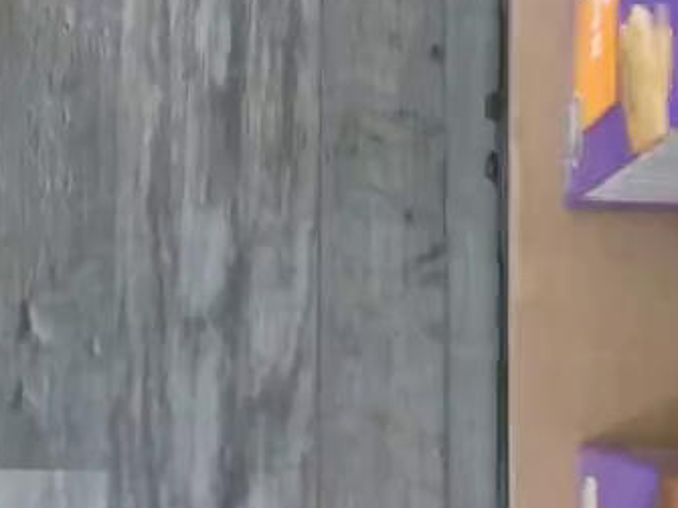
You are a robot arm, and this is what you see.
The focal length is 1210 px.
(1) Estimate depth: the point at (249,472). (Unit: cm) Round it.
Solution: 44 cm.
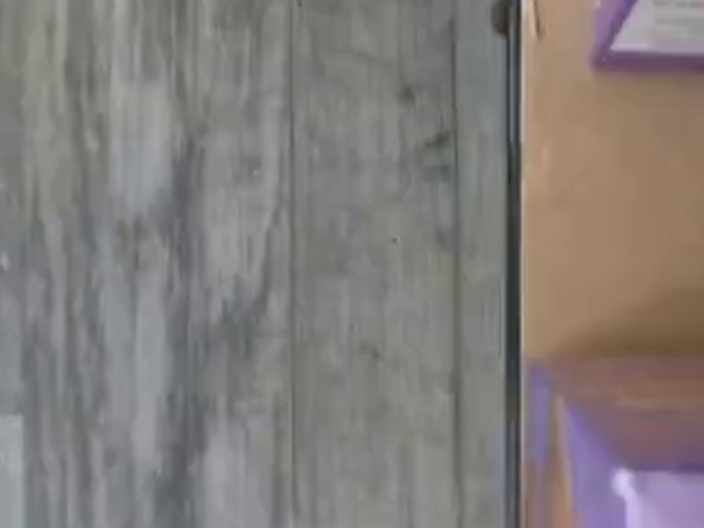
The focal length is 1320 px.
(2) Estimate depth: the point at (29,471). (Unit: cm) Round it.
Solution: 39 cm.
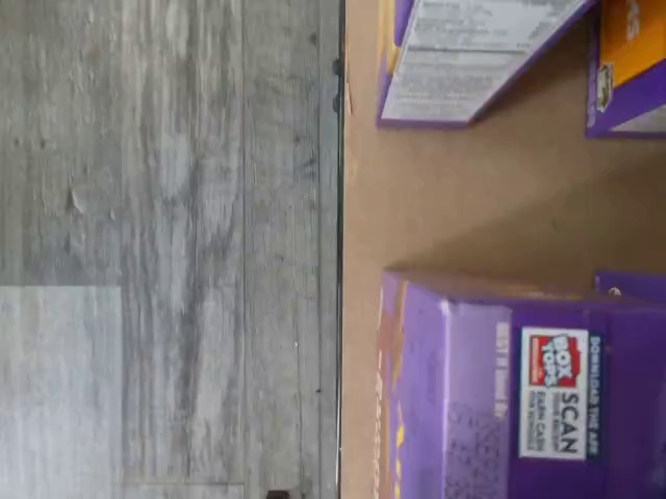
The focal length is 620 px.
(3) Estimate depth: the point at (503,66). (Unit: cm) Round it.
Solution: 21 cm.
